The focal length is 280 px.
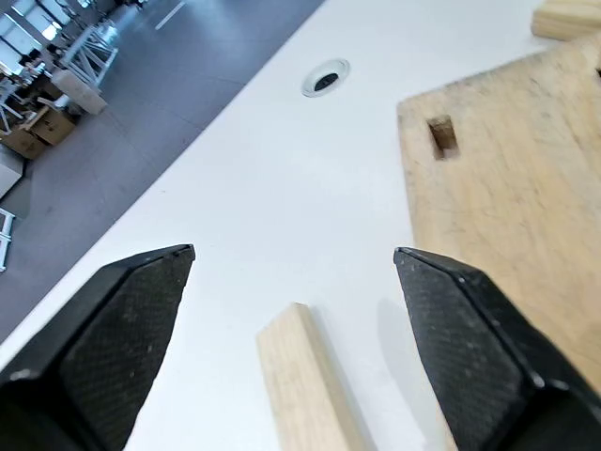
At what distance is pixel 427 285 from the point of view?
7.5 centimetres

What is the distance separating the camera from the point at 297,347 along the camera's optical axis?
0.16 metres

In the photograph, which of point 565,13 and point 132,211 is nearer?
point 565,13

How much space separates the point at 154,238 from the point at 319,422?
0.28 metres

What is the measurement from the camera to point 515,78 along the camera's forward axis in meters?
0.18

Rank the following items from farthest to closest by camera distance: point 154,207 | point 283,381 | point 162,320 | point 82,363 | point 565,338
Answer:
point 154,207 → point 283,381 → point 565,338 → point 162,320 → point 82,363

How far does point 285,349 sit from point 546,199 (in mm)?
152

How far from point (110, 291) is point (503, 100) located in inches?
8.64

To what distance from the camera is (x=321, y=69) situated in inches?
13.46

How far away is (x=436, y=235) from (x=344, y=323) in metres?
0.08

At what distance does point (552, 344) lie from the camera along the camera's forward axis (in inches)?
1.95

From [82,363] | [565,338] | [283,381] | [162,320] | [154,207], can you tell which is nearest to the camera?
[82,363]

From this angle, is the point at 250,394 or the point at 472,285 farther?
the point at 250,394

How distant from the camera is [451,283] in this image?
64mm

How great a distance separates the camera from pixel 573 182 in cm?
13.2

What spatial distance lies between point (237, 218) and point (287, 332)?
0.14 meters

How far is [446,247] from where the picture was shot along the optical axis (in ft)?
0.47

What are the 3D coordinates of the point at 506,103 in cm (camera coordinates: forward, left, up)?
(17.0, -12.3, 8.1)

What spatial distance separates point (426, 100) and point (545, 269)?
138 mm

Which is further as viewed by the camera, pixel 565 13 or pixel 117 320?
pixel 565 13

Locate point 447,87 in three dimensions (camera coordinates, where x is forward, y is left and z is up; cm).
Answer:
(19.7, -10.2, 10.5)

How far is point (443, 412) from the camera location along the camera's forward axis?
2.65 inches

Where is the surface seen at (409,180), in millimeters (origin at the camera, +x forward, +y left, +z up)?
(174, -67, 36)
